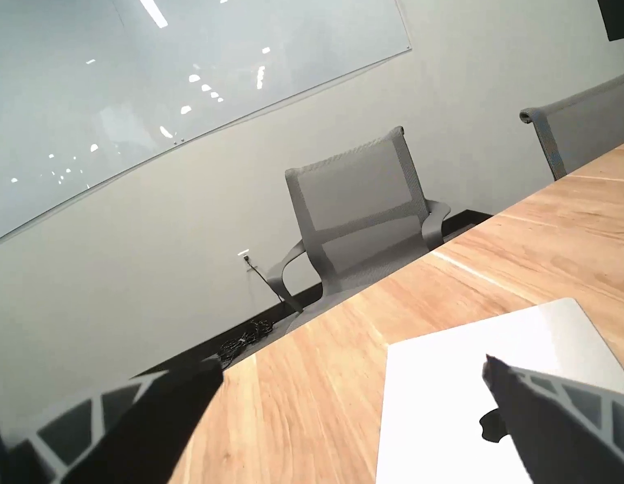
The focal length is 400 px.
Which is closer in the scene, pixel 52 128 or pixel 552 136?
pixel 552 136

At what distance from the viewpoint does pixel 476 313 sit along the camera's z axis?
48.2 centimetres

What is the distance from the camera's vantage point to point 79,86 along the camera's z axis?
2.113 meters

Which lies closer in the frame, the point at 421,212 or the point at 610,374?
the point at 610,374

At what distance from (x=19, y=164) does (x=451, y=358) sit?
254.9cm

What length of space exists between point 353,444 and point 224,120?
2.157 m

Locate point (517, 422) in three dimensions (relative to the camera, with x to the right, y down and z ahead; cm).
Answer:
(4.8, 4.2, 8.4)

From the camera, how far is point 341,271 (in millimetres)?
1458

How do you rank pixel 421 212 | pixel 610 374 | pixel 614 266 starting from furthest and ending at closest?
pixel 421 212 → pixel 614 266 → pixel 610 374

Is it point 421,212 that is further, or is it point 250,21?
point 250,21

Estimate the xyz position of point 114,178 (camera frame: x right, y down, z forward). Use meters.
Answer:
(-1.106, -0.356, 2.228)

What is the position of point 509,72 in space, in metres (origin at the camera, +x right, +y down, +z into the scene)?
(0.887, -0.781, 1.690)

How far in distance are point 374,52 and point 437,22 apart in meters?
0.415

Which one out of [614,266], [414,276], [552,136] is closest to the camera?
[614,266]

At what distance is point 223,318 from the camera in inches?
97.17

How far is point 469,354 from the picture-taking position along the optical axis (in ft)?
1.284

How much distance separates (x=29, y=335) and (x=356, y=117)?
2369 mm

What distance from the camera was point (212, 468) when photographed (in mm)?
434

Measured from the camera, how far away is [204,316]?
244.3 centimetres

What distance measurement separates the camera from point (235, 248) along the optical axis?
240.3cm

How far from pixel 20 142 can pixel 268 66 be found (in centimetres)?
144.8

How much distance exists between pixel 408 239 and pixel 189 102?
154.3 cm

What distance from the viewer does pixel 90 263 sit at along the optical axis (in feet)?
7.492
